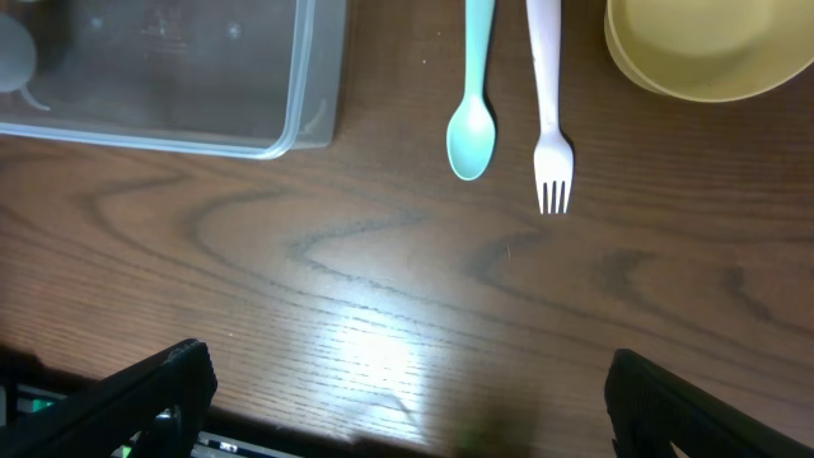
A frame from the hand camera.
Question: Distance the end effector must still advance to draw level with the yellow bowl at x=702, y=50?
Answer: 8.4 in

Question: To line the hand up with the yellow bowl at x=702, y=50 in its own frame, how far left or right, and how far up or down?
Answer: right 7.5 in, up 2.6 in

